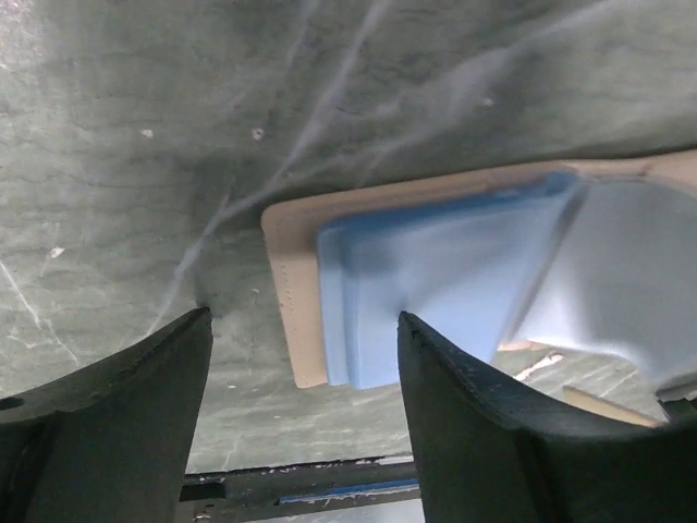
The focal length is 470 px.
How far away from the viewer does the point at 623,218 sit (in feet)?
0.452

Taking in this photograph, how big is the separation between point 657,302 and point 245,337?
13.3 centimetres

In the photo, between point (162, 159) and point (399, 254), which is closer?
point (162, 159)

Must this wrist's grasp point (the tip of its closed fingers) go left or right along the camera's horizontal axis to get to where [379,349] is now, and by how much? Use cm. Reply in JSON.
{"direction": "right", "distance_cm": 2.5}

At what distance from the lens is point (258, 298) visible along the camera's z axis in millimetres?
150

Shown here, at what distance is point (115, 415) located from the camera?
78mm

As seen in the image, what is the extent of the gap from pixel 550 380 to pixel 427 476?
0.182 metres

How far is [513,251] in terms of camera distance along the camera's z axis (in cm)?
13.9

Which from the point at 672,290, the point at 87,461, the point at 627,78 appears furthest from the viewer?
the point at 672,290

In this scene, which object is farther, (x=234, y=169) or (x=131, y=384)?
(x=234, y=169)

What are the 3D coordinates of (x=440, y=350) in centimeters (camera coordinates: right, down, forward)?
(2.1, 2.0, 10.7)

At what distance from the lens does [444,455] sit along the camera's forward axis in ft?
0.303

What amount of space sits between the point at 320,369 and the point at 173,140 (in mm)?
119

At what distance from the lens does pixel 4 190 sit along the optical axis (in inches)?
3.90

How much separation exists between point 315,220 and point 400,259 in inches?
1.04

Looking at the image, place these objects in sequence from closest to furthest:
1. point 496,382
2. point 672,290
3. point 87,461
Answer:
point 87,461
point 496,382
point 672,290

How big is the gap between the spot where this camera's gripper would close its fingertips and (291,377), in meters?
0.059

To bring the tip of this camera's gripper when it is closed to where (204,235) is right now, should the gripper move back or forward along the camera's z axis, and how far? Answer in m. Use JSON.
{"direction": "back", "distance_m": 0.026}

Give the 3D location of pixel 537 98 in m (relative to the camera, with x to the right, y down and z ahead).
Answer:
(0.043, -0.037, 0.111)

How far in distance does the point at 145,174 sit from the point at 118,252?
2.8 centimetres

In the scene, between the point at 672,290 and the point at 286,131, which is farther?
the point at 672,290

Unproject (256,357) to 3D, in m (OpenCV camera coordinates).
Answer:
(-0.036, 0.037, 0.179)

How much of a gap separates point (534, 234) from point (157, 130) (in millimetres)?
102

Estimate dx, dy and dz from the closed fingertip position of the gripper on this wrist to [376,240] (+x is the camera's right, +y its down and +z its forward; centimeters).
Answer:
(2.2, -2.4, -2.4)

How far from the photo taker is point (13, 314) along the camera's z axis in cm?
13.2

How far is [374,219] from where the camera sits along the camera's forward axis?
124mm

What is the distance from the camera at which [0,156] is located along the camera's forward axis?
0.304 feet
